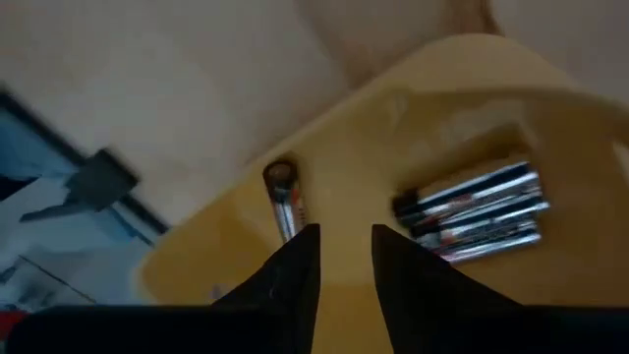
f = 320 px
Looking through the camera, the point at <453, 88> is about 10.1 centimeters away.
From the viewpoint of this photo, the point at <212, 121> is 14.2 centimeters away.
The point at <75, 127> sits 17.3 centimeters from the camera.
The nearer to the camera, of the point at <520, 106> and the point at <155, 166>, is the point at <520, 106>.
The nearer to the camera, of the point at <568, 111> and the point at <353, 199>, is the point at <568, 111>.
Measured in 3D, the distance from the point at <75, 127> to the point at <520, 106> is 20.9 centimeters.
